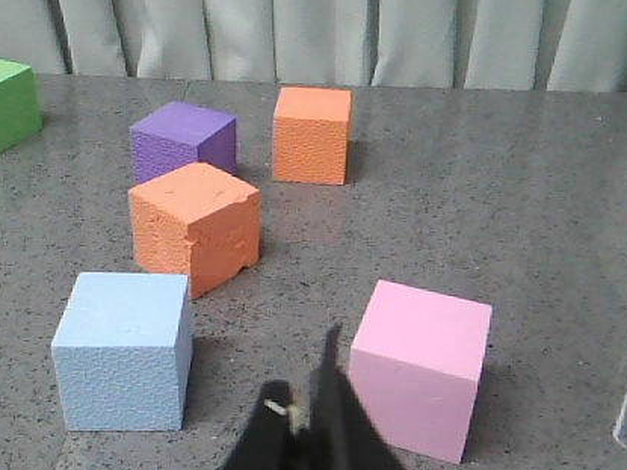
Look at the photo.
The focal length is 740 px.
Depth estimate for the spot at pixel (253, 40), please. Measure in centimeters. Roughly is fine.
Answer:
The camera is 78 centimeters from the spot at pixel (253, 40).
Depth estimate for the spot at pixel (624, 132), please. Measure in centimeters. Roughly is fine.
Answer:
The camera is 73 centimeters from the spot at pixel (624, 132).
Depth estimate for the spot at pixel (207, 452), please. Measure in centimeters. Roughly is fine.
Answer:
The camera is 38 centimeters from the spot at pixel (207, 452).
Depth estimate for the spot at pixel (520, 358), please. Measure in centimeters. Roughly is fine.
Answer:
The camera is 45 centimeters from the spot at pixel (520, 358).
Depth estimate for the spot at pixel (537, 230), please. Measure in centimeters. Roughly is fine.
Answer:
The camera is 57 centimeters from the spot at pixel (537, 230).
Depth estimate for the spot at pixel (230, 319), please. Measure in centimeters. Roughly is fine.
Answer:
The camera is 47 centimeters from the spot at pixel (230, 319).
